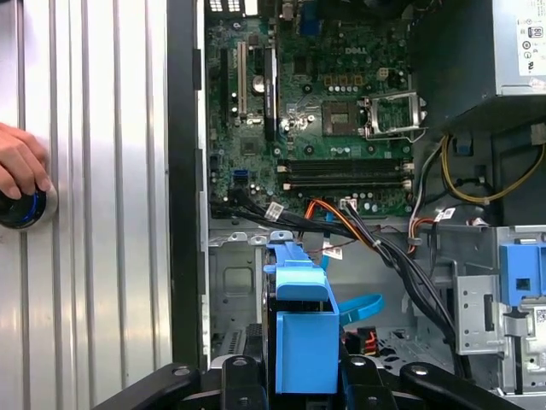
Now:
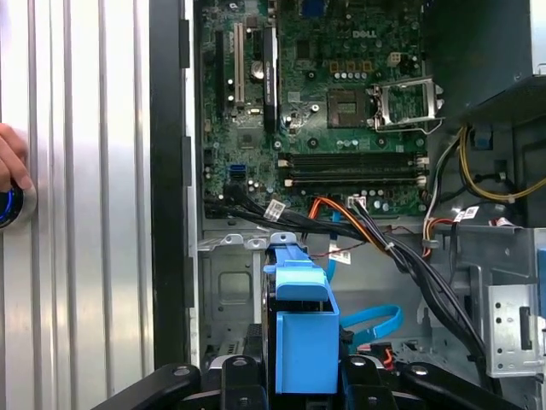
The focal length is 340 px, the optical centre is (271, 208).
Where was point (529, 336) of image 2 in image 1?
[492, 319]
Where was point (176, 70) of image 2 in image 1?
[190, 92]
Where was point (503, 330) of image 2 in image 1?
[470, 314]
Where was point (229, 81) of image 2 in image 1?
[233, 94]
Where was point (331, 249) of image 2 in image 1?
[324, 246]
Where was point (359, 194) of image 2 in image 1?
[351, 196]
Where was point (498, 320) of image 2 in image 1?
[466, 306]
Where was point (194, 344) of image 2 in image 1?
[205, 326]
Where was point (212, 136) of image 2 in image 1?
[217, 144]
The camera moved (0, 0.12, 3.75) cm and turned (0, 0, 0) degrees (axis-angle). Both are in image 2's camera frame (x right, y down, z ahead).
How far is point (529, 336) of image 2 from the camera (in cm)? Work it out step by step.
Same point in image 1: (492, 319)
Lens distortion: small
Without the rotation = (492, 319) rotated by (0, 0, 0) degrees = (492, 319)
Parallax in x = 492 - 529 = -37 px
Pixels from centre = 492 - 271 = 221 px
Depth = (focal length * move right - pixels from centre * move ahead) / parallax = (340 * 0 - 221 * 3.75) / (-37) = (0 - 828.75) / (-37) = -828.75 / (-37) = 22.4 cm
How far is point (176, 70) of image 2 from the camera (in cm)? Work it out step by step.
Same point in image 1: (190, 92)
Lens distortion: small
Without the rotation = (190, 92) rotated by (0, 0, 0) degrees = (190, 92)
Parallax in y = 92 - 70 = 22 px
Pixels from centre = 92 - 208 = -116 px
Depth = (focal length * move down - pixels from centre * move ahead) / parallax = (340 * 0.12 - (-116) * 3.75) / 22 = (40.8 - (-435)) / 22 = 475.8 / 22 = 21.6 cm
